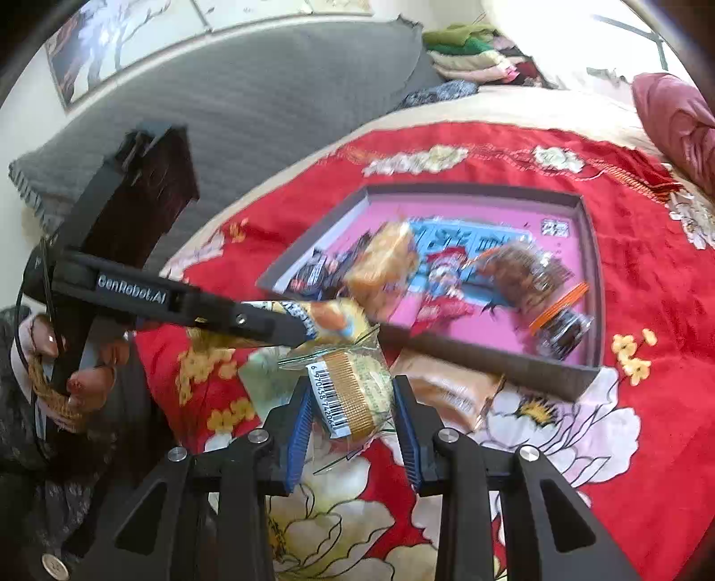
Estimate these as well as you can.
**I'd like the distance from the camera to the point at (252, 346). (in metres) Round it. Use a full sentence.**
Measured from the camera, the point at (252, 346) is 0.14 meters away.

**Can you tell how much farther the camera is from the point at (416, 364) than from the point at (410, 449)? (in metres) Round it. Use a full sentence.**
Taking the point at (410, 449) as the reference, the point at (416, 364) is farther away by 0.09 meters.

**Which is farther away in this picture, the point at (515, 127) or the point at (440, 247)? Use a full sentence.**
Between the point at (440, 247) and the point at (515, 127), the one that lies farther from the camera is the point at (515, 127).

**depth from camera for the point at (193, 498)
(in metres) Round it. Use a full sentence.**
The camera is separated from the point at (193, 498) by 0.05 meters.

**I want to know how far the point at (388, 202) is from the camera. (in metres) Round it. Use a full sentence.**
Relative to the camera, the point at (388, 202) sits at a depth of 0.37 meters.

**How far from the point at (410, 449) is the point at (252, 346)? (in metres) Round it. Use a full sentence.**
The distance separating the point at (252, 346) and the point at (410, 449) is roughly 0.10 meters.

